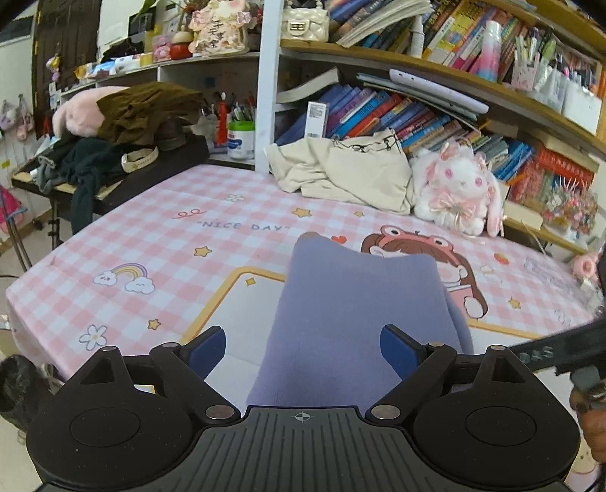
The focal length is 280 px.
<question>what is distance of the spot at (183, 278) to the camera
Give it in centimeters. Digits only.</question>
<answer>34.1</answer>
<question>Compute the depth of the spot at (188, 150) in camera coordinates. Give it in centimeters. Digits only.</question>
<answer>64.6</answer>
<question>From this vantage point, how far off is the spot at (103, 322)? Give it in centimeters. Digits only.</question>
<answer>26.3</answer>
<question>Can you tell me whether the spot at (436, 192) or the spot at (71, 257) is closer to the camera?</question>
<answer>spot at (71, 257)</answer>
